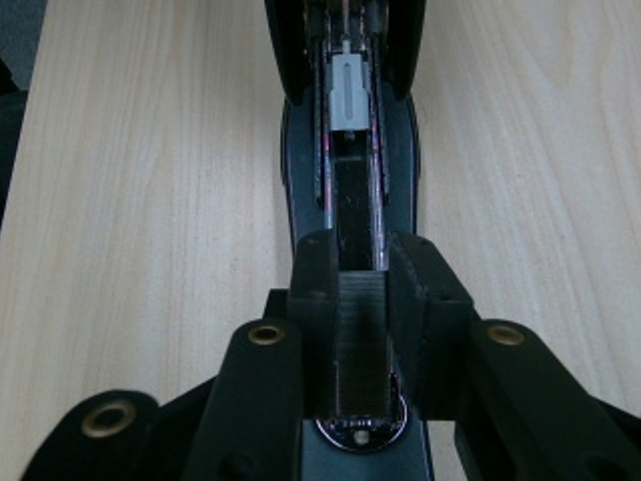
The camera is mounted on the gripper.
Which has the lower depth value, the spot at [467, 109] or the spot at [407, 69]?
the spot at [407, 69]

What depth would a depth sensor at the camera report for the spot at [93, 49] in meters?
0.208 m

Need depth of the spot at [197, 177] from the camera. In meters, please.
0.181 m

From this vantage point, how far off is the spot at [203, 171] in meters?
0.182 m

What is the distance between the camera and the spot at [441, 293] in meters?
0.073 m

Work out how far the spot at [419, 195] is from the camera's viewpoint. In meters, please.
0.171 m

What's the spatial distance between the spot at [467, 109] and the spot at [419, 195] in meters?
0.045 m

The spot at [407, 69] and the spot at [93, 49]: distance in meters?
0.158 m

